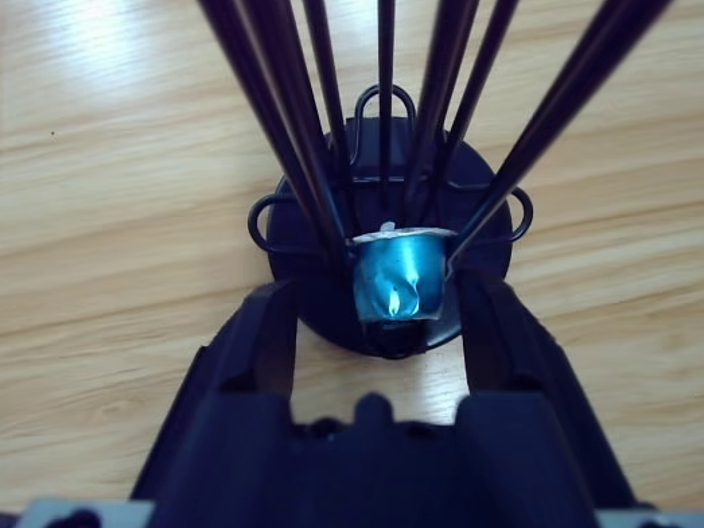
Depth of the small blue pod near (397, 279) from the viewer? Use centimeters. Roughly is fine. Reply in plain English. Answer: The picture puts the small blue pod near (397, 279) at a depth of 12 cm.
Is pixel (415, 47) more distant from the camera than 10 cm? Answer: Yes.
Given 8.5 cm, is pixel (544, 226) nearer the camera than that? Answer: No.
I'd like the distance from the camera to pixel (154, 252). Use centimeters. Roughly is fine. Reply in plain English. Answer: The camera is separated from pixel (154, 252) by 19 cm.
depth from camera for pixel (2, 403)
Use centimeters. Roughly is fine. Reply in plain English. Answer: The distance from the camera to pixel (2, 403) is 18 cm.
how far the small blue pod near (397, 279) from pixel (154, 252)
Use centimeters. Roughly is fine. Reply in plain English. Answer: Between the small blue pod near (397, 279) and pixel (154, 252), the distance is 13 cm.
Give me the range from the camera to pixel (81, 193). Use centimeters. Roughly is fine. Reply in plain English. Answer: Pixel (81, 193) sits 20 cm from the camera.
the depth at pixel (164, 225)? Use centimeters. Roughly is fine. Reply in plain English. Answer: Seen from the camera, pixel (164, 225) lies at a depth of 19 cm.
